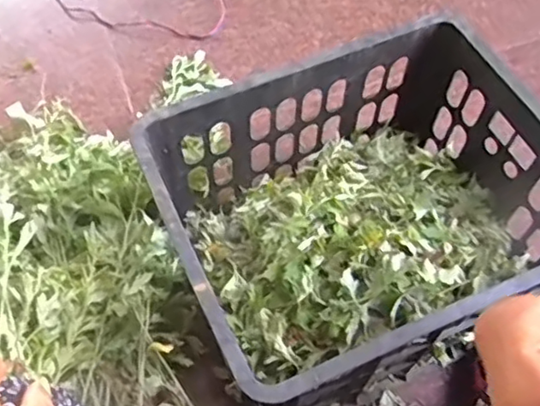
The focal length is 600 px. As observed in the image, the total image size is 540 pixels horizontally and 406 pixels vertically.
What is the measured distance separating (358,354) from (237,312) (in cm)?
22.5

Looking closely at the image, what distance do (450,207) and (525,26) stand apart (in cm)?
58.0

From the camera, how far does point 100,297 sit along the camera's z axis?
2.380ft

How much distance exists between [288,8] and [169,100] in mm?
334

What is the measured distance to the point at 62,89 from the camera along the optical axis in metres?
1.08

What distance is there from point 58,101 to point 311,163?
1.449 ft

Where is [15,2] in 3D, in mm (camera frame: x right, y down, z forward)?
(-497, -391, 1189)

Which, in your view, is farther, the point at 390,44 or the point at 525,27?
the point at 525,27

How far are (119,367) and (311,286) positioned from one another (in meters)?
0.25

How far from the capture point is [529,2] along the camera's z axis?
122.8cm

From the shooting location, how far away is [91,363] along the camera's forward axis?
69.2 cm

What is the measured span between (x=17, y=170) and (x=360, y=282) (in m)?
0.49

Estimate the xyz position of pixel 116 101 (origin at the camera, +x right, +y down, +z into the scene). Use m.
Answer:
(-0.270, -0.178, 1.066)

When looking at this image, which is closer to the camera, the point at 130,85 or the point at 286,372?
the point at 286,372

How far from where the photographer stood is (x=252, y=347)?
73.7 cm

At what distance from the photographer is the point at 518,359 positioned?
11.3 cm

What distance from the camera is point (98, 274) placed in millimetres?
739

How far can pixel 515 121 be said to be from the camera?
0.76 meters

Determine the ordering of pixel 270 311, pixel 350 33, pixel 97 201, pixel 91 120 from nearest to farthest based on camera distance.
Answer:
pixel 270 311
pixel 97 201
pixel 91 120
pixel 350 33

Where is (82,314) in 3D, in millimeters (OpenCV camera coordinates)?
(-218, 130, 688)

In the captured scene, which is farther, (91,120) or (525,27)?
(525,27)

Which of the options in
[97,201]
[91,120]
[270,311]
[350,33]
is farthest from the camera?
[350,33]

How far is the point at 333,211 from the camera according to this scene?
78.1 cm
